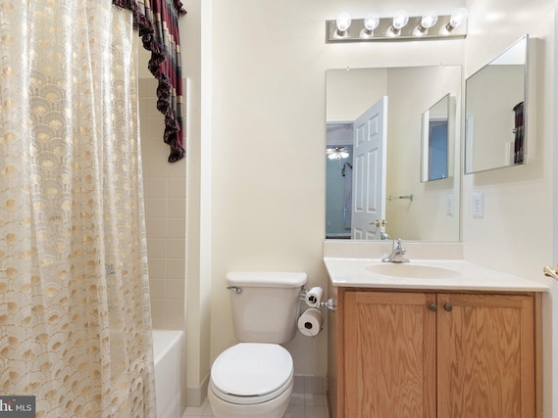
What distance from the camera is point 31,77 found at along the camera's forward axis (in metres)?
0.78

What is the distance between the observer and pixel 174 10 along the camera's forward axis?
4.99ft

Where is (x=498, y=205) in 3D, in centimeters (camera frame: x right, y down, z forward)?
(106, -2, 139)

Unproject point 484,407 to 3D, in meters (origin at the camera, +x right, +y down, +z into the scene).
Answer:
(0.80, 0.78, 1.12)

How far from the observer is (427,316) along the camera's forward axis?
1156mm

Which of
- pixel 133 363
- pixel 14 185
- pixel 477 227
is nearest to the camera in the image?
pixel 14 185

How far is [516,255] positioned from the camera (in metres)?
1.26

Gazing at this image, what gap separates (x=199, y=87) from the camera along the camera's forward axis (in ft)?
5.34

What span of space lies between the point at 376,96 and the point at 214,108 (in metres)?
1.00

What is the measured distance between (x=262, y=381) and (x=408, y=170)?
1375mm

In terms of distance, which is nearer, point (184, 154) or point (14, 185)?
point (14, 185)

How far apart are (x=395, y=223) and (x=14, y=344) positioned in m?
1.70

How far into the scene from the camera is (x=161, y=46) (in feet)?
4.35

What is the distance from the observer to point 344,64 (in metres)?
1.77

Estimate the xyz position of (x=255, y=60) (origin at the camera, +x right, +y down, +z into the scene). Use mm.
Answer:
(-146, -926, 1798)

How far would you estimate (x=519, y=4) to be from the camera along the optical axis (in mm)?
1281

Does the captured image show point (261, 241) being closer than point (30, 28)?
No

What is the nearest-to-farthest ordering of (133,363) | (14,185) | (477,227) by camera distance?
1. (14,185)
2. (133,363)
3. (477,227)

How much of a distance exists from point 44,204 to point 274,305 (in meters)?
1.17

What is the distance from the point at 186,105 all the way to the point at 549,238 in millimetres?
1774

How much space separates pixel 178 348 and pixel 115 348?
0.57 m

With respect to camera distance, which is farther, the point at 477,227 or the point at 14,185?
the point at 477,227

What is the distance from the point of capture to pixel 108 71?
99 cm
